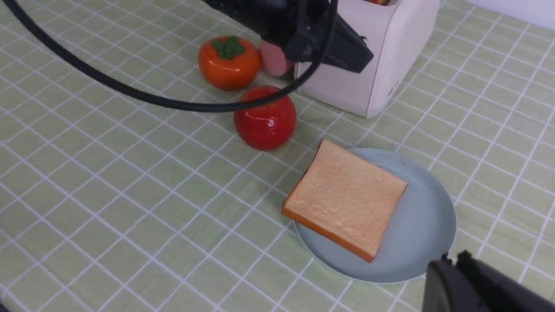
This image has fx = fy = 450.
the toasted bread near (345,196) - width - 10.8 cm.
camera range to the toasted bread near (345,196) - 49.9 cm.
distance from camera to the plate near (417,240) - 51.2 cm.
